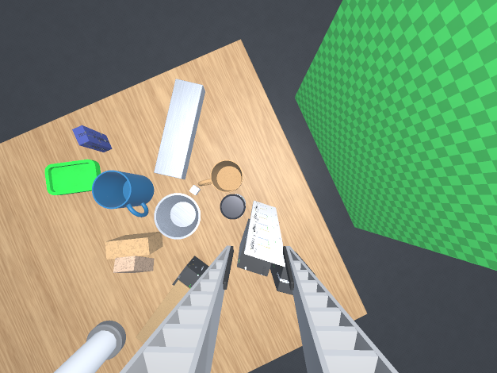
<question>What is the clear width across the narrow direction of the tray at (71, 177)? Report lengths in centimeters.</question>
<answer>6.4</answer>
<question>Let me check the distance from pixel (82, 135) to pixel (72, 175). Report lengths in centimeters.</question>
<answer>13.9</answer>
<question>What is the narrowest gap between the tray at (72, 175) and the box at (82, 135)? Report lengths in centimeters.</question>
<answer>3.0</answer>
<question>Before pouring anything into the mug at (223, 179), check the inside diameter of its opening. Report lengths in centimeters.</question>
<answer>7.3</answer>
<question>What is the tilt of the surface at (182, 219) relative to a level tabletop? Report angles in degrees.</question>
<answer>0</answer>
